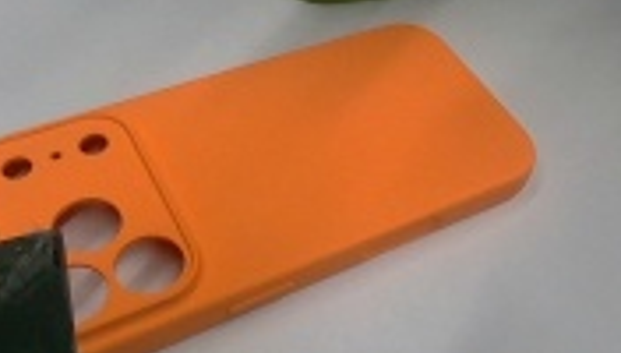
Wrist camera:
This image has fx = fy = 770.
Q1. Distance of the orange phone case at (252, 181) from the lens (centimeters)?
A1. ~21.2 centimeters

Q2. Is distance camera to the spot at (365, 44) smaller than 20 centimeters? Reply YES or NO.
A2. NO

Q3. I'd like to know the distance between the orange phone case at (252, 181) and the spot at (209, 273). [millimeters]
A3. ~32 millimeters

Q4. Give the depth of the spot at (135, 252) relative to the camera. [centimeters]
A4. ~19.6 centimeters

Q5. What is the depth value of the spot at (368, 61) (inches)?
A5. ~9.7 inches

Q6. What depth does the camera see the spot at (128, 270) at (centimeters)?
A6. ~19.3 centimeters

